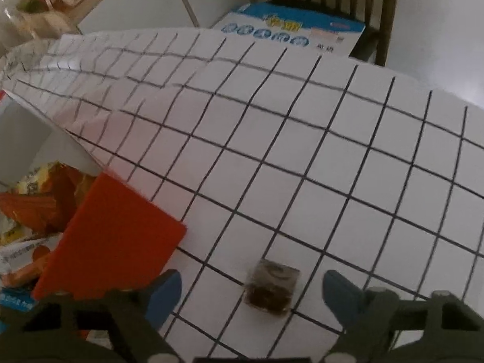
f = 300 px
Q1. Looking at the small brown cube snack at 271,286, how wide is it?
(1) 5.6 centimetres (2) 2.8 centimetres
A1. 2

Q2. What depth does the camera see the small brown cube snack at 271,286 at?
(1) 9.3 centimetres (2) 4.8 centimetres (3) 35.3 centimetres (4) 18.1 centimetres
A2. 4

